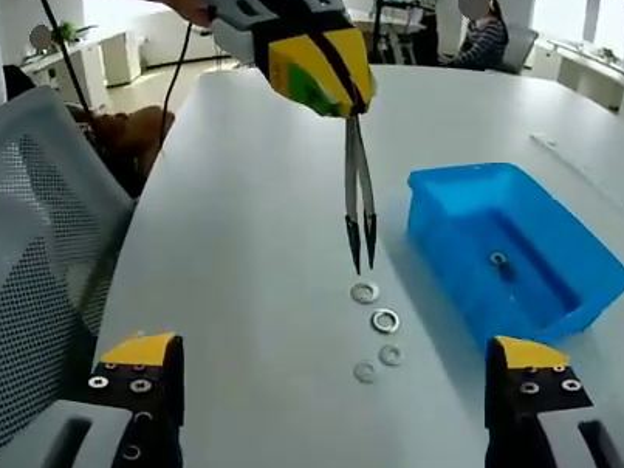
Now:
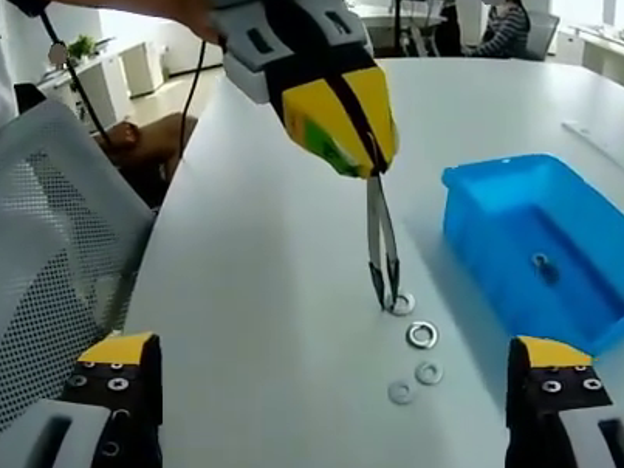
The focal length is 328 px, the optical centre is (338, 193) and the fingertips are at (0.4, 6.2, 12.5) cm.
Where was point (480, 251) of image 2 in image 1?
[442, 249]
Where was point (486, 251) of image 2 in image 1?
[448, 250]
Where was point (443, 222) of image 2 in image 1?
[408, 222]
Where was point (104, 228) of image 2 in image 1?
[85, 213]
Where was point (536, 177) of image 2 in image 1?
[498, 183]
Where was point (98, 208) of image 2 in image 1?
[80, 194]
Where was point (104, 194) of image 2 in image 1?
[86, 180]
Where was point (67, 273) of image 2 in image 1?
[45, 256]
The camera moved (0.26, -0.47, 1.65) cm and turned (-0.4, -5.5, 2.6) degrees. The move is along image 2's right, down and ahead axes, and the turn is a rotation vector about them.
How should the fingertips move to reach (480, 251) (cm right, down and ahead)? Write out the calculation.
Same point in image 1: (442, 249)
Lens distortion: small
Without the rotation = (442, 249) rotated by (0.4, 5.5, -2.6) degrees = (480, 243)
Parallax in y = 243 - 251 = -8 px, too small to triangulate
Depth ≈ 19.9 cm
Right of the camera ≈ 9.4 cm
Down from the camera ≈ 3.8 cm
Offset = (right, down, depth) - fingertips = (9.4, 3.8, 19.9) - (0.4, 6.2, 12.5) = (9.0, -2.4, 7.4) cm
Would the fingertips close on that exact spot? no
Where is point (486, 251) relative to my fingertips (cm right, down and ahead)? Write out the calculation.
Same point in image 1: (448, 250)
Lens distortion: too large to triangulate
Depth ≈ 19.1 cm
Right of the camera ≈ 9.5 cm
Down from the camera ≈ 3.7 cm
Offset = (right, down, depth) - fingertips = (9.5, 3.7, 19.1) - (0.4, 6.2, 12.5) = (9.1, -2.5, 6.6) cm
Would the fingertips close on that exact spot? no
